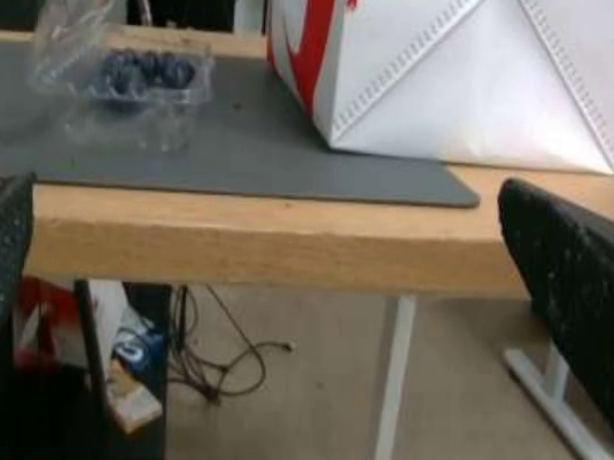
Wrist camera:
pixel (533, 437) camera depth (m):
1.626
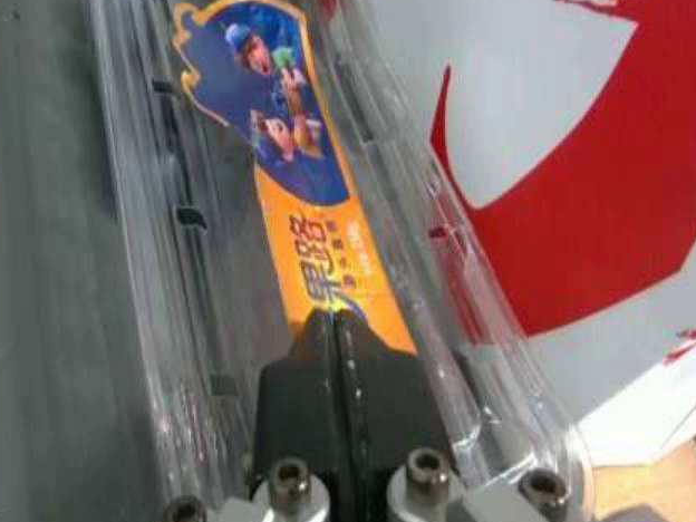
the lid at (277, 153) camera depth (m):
0.164
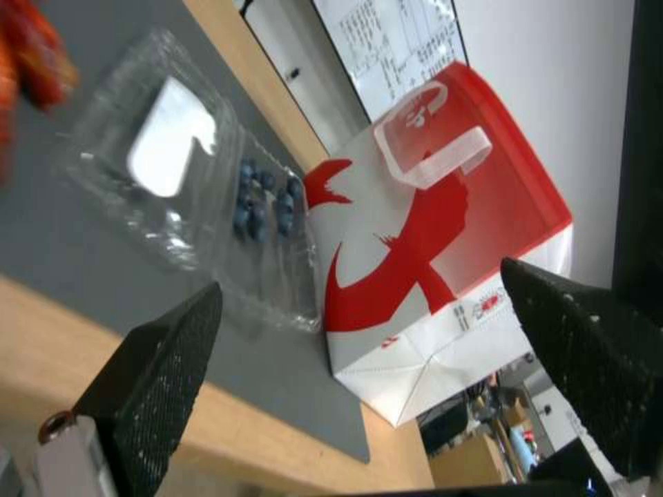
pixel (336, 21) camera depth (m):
2.431
